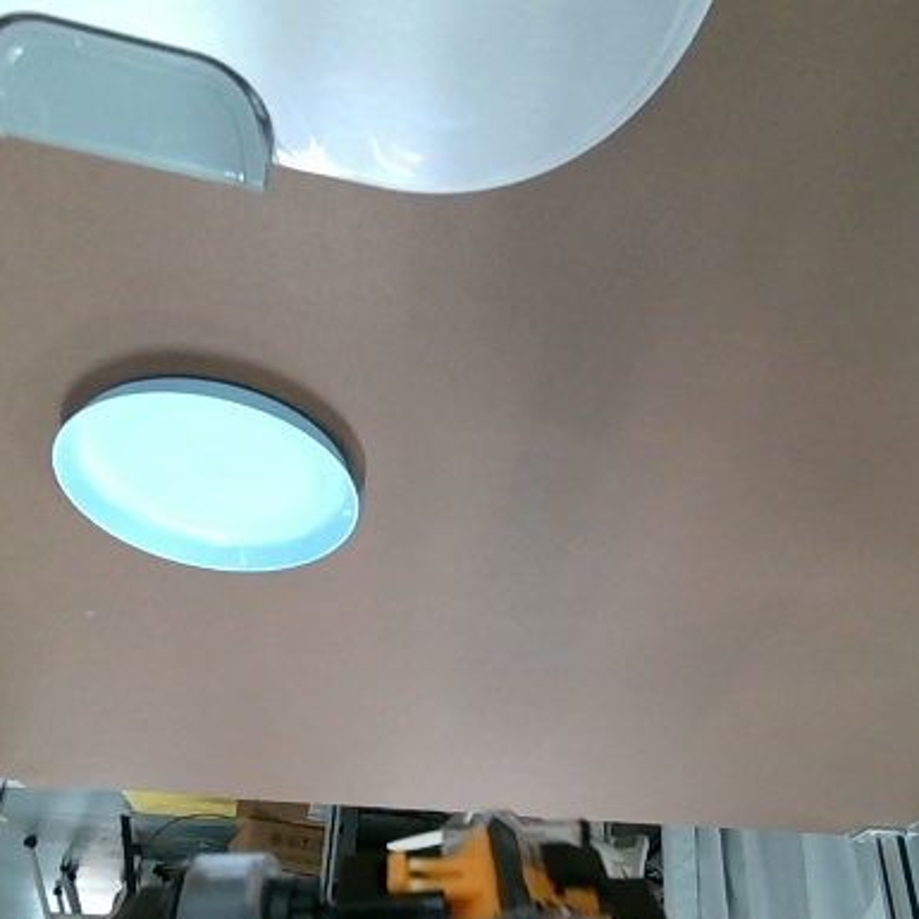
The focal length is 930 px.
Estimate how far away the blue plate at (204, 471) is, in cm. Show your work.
Actual span ≈ 18.4 cm
Edges: (64, 426), (356, 524)
Span in the image = √((356 − 64)² + (524 − 426)²) = 308 px
Depth = focal length × actual span ÷ span in the image = 930 × 18.4 ÷ 308 = 55.6 cm
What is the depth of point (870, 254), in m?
0.418
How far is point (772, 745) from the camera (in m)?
0.948
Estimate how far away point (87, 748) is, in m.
1.048
